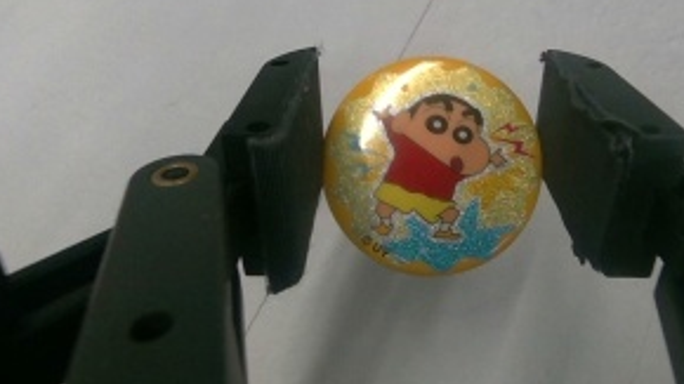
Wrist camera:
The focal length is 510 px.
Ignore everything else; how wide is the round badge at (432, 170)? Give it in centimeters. 3.8 cm
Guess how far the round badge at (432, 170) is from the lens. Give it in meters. 0.090 m
